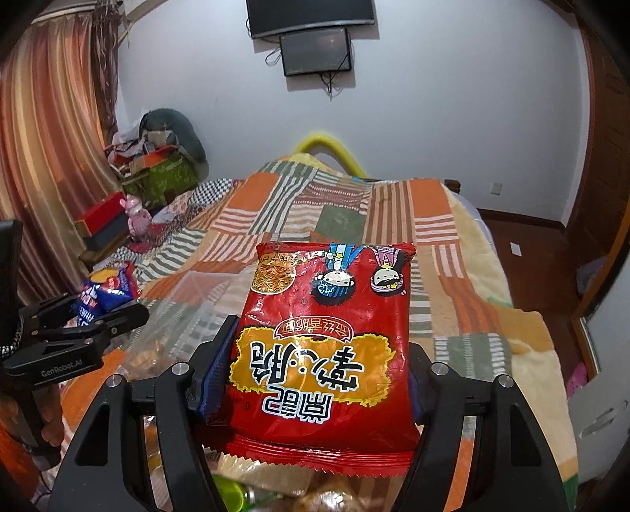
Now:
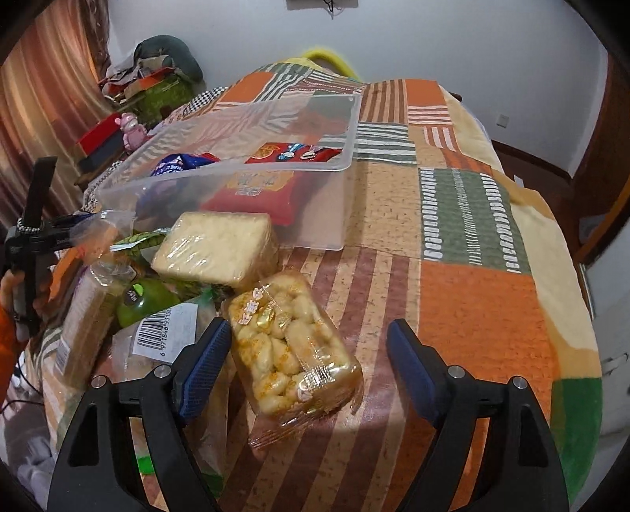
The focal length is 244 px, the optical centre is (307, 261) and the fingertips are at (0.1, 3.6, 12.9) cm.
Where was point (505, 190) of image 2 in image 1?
[508, 343]
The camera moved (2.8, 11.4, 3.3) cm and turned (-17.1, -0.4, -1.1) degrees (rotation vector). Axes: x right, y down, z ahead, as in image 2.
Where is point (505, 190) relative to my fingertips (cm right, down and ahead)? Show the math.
In image 1: (508, 343)
Lens distortion: too large to triangulate
Depth by eye ≈ 18.2 cm
Right of the camera ≈ 20.5 cm
Down from the camera ≈ -7.4 cm
Offset = (right, down, depth) - fingertips = (20.5, -7.4, 18.2) - (0.1, 3.6, 12.9) = (20.4, -11.0, 5.3) cm
Between the fingers? no
